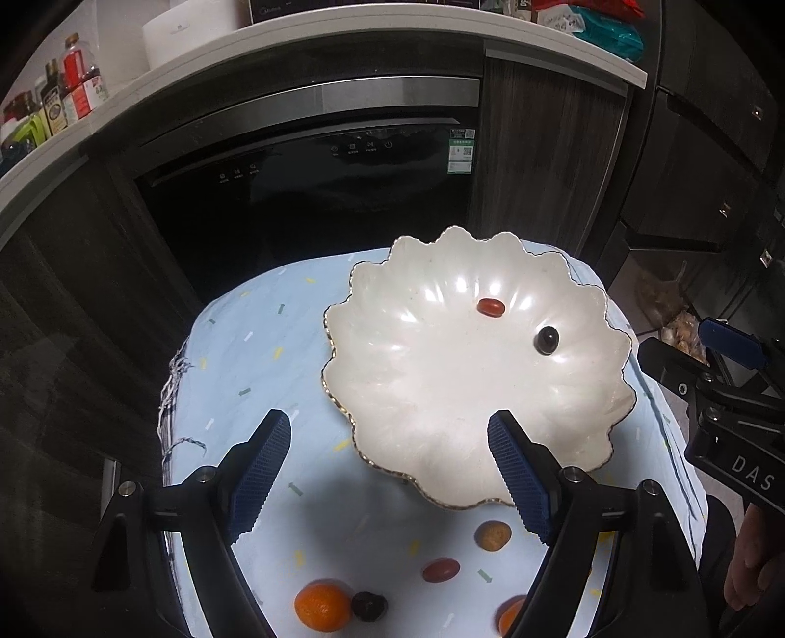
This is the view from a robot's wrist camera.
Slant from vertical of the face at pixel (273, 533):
90°
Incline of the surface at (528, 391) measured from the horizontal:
3°
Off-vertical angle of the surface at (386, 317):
43°
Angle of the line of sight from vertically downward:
38°
